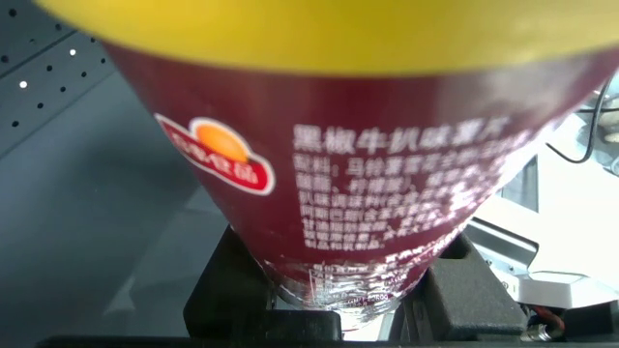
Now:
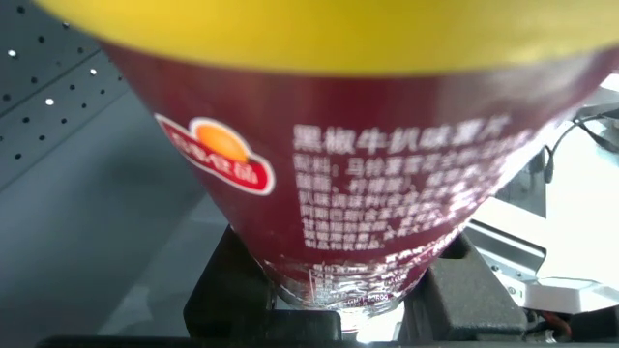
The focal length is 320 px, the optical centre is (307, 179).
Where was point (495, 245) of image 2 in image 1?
[488, 239]
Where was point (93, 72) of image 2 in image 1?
[72, 52]
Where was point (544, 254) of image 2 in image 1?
[536, 249]
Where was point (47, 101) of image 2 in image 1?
[21, 84]
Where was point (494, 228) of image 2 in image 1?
[488, 223]
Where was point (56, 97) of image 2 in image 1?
[31, 79]
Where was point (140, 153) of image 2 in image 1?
[126, 142]
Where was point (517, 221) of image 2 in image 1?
[511, 216]
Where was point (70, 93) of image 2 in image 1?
[46, 75]
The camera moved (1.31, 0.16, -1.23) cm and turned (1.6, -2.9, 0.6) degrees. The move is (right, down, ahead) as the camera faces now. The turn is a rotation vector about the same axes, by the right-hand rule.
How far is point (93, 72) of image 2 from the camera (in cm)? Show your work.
In image 1: (72, 52)
Lens distortion: small
With the camera's turn undone = (72, 52) rotated by (-1.6, 2.9, -0.6) degrees = (97, 69)
Shift in x = 97 - 93 = 4 px, too small to triangulate
Estimated depth: about 31.0 cm
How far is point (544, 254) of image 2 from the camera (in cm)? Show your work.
In image 1: (536, 249)
Lens distortion: small
With the camera's turn undone = (536, 249) rotated by (-1.6, 2.9, -0.6) degrees = (564, 259)
Shift in x = 564 - 544 = 20 px
Pixels from centre = 564 - 307 = 257 px
Depth = (focal length * move right - pixels from centre * move ahead) / shift = (320 * 1.31 - 257 * (-1.23)) / 20 = (419.2 - (-316.11)) / 20 = 735.31 / 20 = 36.8 cm
